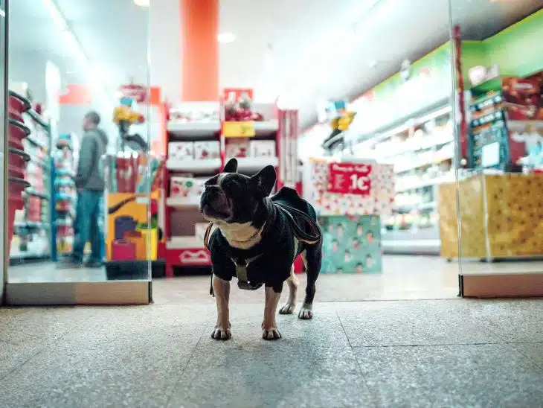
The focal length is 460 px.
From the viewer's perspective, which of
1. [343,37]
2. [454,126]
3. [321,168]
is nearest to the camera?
[454,126]

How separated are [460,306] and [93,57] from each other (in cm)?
485

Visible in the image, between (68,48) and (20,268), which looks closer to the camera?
(20,268)

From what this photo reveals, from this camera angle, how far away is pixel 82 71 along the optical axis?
5.02 metres

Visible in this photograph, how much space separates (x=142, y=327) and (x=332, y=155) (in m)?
3.70

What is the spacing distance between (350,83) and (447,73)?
2.72 m

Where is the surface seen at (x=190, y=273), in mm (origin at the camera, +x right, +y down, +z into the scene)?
(-825, 705, 4621)

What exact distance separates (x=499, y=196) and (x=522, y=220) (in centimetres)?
44

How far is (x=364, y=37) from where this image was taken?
7.22m

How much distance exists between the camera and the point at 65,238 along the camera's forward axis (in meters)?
6.27

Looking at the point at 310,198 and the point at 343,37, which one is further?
the point at 343,37

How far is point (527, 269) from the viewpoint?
9.86 feet

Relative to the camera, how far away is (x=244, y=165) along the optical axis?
4.44 metres

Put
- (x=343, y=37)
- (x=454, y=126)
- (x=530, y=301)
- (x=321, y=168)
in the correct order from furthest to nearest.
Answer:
1. (x=343, y=37)
2. (x=321, y=168)
3. (x=454, y=126)
4. (x=530, y=301)

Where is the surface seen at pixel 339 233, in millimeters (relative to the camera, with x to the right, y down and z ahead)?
(643, 277, 4305)

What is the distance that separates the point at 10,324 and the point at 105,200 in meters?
2.42

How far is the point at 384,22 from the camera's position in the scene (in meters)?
6.67

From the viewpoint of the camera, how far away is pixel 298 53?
8.04 m

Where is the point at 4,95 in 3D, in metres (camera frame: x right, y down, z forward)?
(-1.55, -0.63, 2.65)

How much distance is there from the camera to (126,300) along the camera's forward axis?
259 cm

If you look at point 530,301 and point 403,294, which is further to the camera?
point 403,294

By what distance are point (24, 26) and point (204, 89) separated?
294cm

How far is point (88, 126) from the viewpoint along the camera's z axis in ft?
16.5
